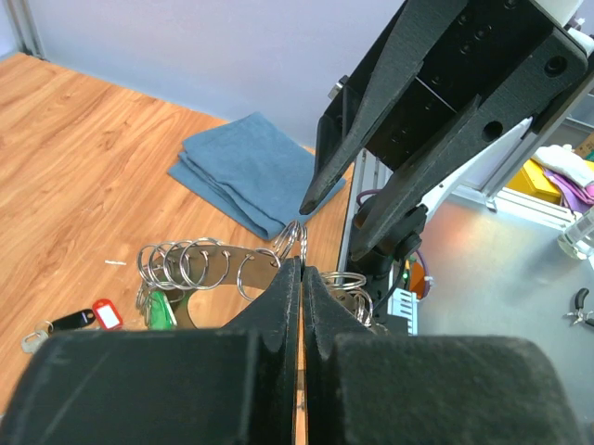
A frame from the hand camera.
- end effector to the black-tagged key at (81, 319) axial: 9.7cm.
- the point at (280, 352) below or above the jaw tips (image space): Below.
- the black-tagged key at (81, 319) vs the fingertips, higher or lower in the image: Lower.
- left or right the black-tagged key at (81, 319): Left.
